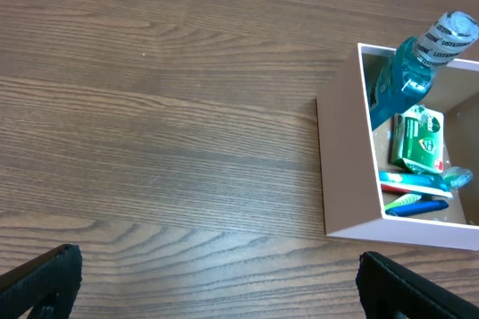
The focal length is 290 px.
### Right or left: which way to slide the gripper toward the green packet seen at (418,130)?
Right.

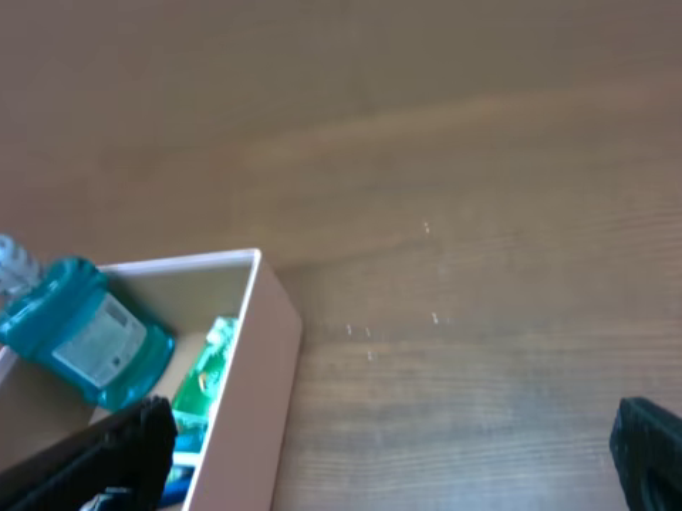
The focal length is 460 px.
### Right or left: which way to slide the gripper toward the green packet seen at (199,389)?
Left.

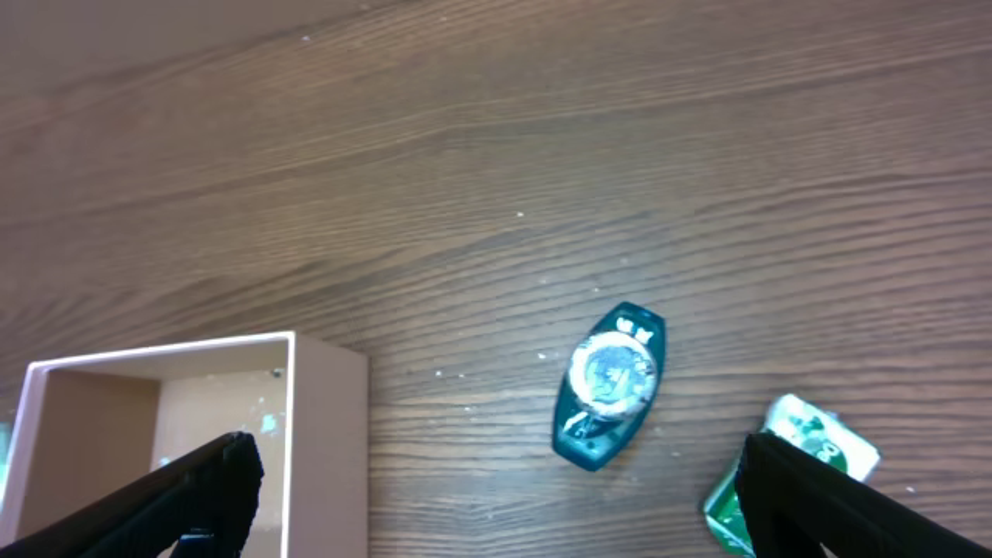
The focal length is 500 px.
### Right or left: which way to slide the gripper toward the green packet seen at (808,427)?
Right.

